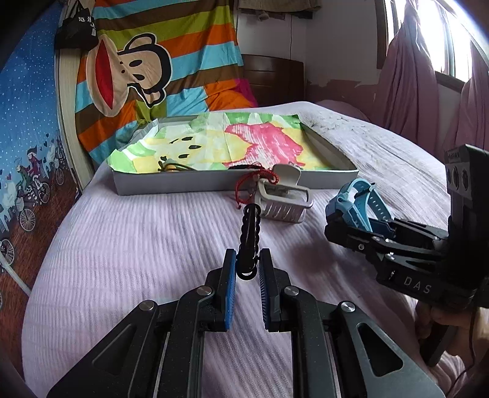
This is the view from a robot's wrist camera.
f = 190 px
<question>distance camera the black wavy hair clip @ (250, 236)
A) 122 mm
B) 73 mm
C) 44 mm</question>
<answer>A) 122 mm</answer>
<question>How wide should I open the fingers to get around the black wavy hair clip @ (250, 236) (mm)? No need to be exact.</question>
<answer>12 mm</answer>
